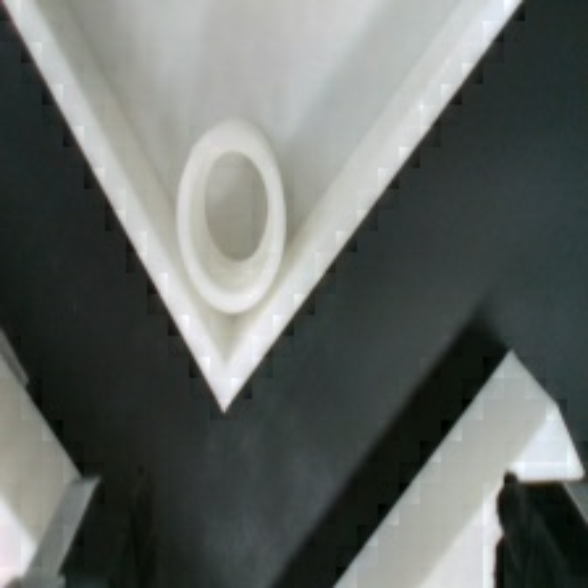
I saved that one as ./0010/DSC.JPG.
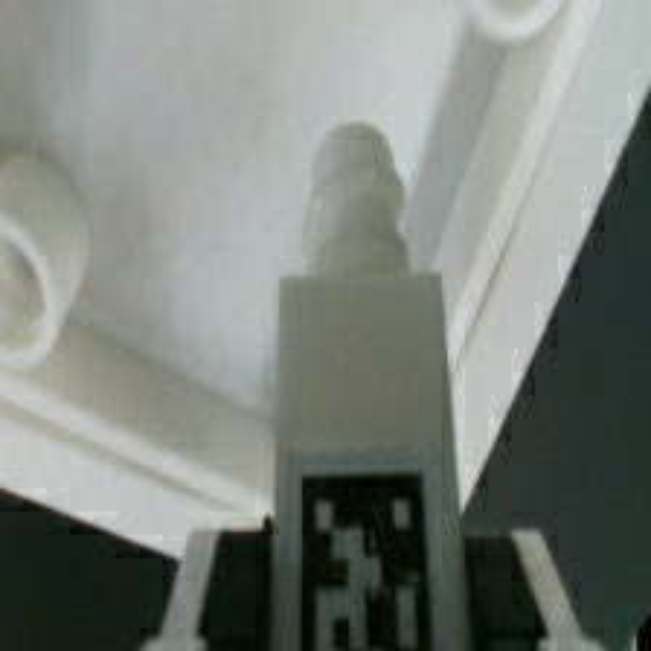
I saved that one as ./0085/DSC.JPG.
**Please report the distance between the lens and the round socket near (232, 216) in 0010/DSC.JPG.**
0.152 m

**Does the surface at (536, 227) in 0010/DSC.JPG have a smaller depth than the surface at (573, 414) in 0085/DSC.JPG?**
yes

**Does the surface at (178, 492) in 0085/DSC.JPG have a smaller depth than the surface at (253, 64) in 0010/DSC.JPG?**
no

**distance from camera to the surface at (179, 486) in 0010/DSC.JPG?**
0.168 m

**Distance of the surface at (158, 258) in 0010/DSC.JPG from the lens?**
0.125 m

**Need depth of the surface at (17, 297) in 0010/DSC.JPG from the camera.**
0.152 m

